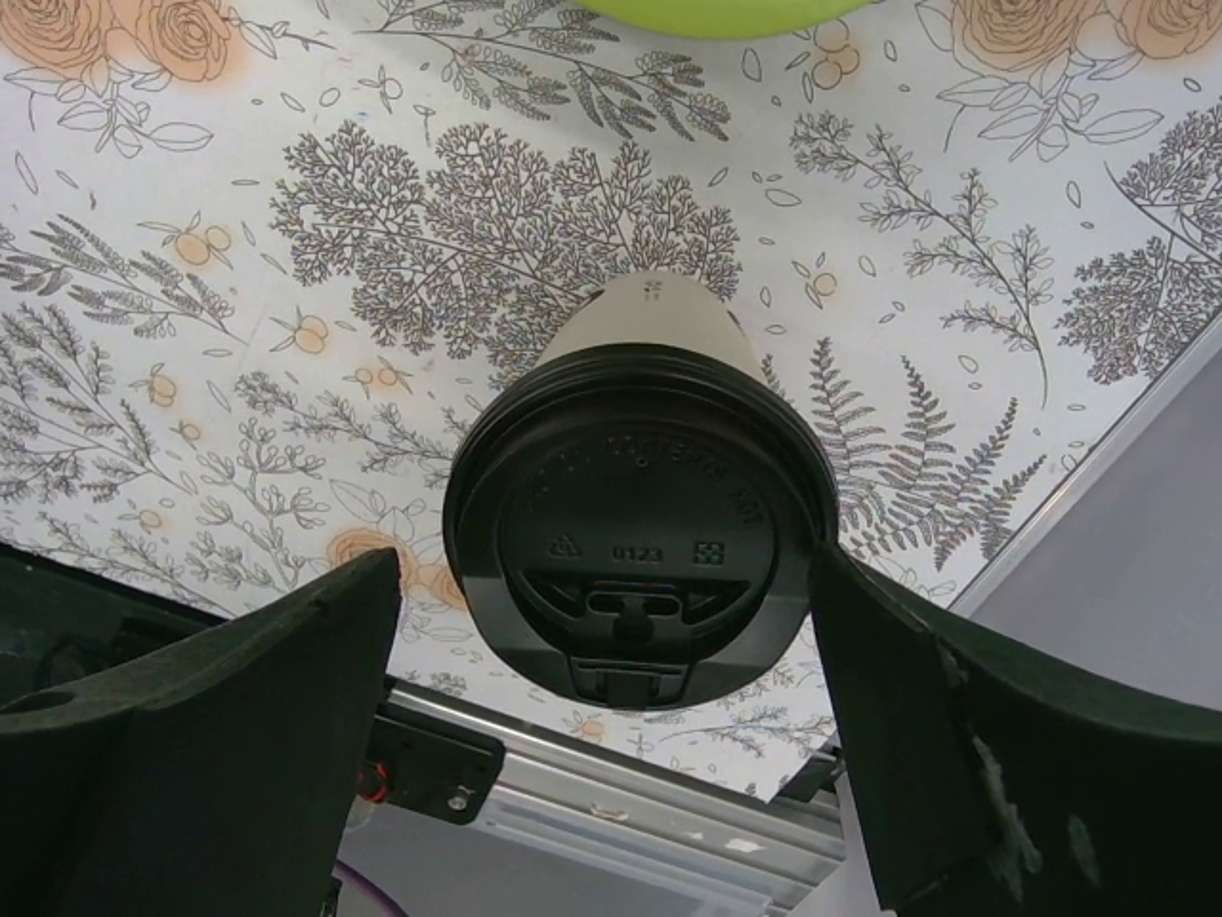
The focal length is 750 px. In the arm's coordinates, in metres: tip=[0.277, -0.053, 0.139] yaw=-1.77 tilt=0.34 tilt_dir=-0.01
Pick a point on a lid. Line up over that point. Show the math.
Lid: pixel (642, 501)
Spot straight below the gripper: (608, 533)
Error right in the image ~ 0.007 m
Error up in the image ~ 0.009 m
Image right, in the arm's axes = (cos(yaw), sin(yaw)) = (cos(-1.77), sin(-1.77)) = (-0.198, -0.980)
Image up, in the arm's axes = (-sin(yaw), cos(yaw)) = (0.980, -0.198)
Move = error right * image right + error up * image up = 0.007 * (-0.198, -0.980) + 0.009 * (0.980, -0.198) = (0.007, -0.009) m
Target = tip + move = (0.277, -0.053) + (0.007, -0.009) = (0.284, -0.062) m
Length of the move = sqrt(0.007**2 + (-0.009)**2) = 0.011 m
Already lined up (within 0.02 m)? 0.011 < 0.02, so yes
